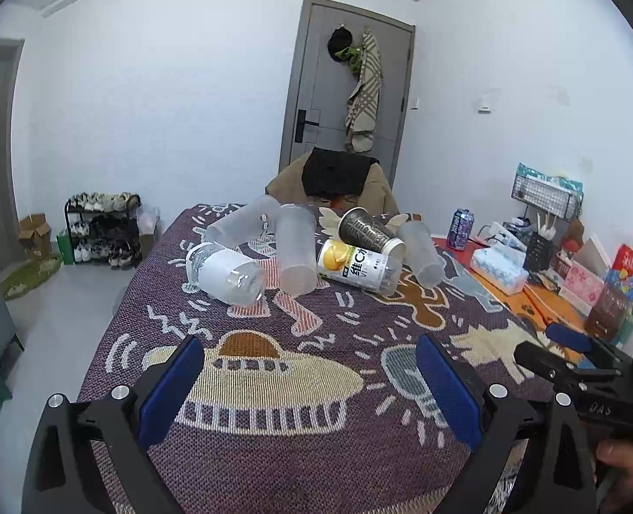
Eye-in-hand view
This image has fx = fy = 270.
- How far away does the black metal shoe rack at [103, 229] sit from the point where this was shot, in metres?
= 1.46
- depth from camera for the point at [392, 353]
Use metres.
= 0.31
- Find the depth of the point at [432, 195]. Use metres.
= 1.56
- I'd like the distance from the camera to the point at [254, 67]. Use metres.
= 1.43
- I need to know if the point at [98, 209] is closer than 2.7 m to the camera. Reply YES or NO.
= YES
- How far back from the lens is the point at [125, 205], in metres?
= 1.41
